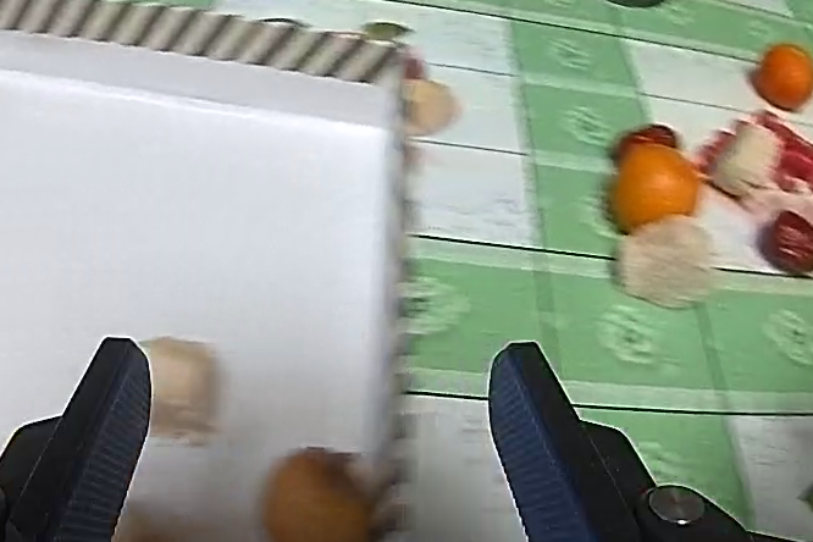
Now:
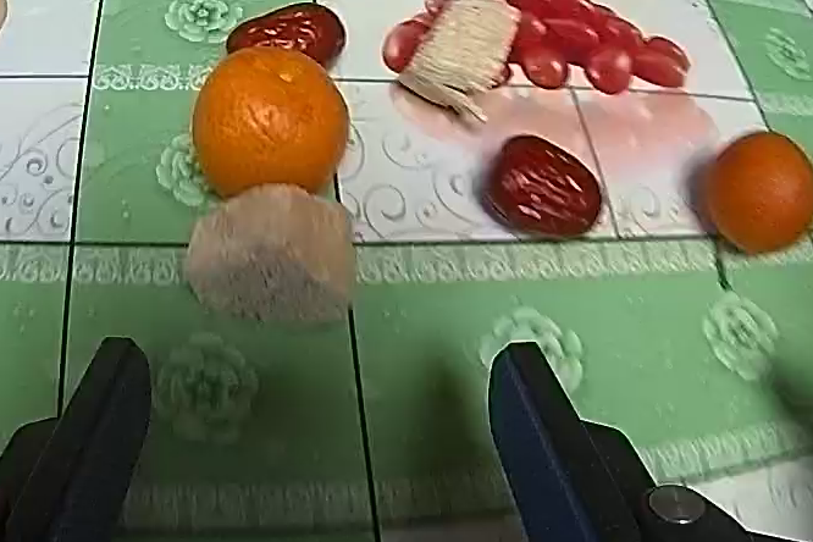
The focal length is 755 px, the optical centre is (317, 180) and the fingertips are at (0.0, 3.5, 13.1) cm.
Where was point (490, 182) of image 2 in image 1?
[765, 239]
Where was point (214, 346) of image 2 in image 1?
[628, 312]
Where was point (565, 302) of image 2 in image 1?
[807, 309]
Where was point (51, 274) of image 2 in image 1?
[530, 265]
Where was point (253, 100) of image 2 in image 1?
[659, 169]
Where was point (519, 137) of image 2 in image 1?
[784, 212]
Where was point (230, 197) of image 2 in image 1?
[640, 226]
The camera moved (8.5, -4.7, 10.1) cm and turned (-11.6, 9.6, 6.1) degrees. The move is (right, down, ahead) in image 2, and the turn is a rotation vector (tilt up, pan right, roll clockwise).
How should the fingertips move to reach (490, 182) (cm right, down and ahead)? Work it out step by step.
In image 1: (765, 239)
Lens distortion: large, but it has little effect on this depth
With the camera's turn undone = (765, 239) rotated by (11.6, -9.6, -6.1) degrees = (607, 48)
Disparity in y = 48 - 182 = -134 px
Pixels from centre = 48 - 180 = -132 px
Depth = (focal length * move down - pixels from centre * move ahead) / disparity = (755 * (-4.7) - (-132) * 10.1) / (-134) = (-3548.5 - (-1333.2)) / (-134) = -2215.3 / (-134) = 16.5 cm
Right of the camera = (x - centre x) * depth / focal length = (490 - 317) * 16.5 / 755 = 3.8 cm
Down from the camera = (y - centre y) * depth / focal length = (182 - 180) * 16.5 / 755 = 0.0 cm
From the fingertips = (right, down, depth) - fingertips = (3.8, 0.0, 16.5) - (0.0, 3.5, 13.1) = (3.8, -3.5, 3.4) cm
Between the fingers? no
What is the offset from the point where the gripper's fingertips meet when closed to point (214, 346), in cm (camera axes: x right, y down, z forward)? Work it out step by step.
In image 1: (628, 312)
Lens distortion: too large to triangulate
Estimated depth: about 14.6 cm
Right of the camera = (x - centre x) * depth / focal length = (214 - 317) * 14.6 / 755 = -2.0 cm
Down from the camera = (y - centre y) * depth / focal length = (346 - 180) * 14.6 / 755 = 3.2 cm
From the fingertips = (right, down, depth) - fingertips = (-2.0, 3.2, 14.6) - (0.0, 3.5, 13.1) = (-2.0, -0.3, 1.5) cm
Between the fingers? no
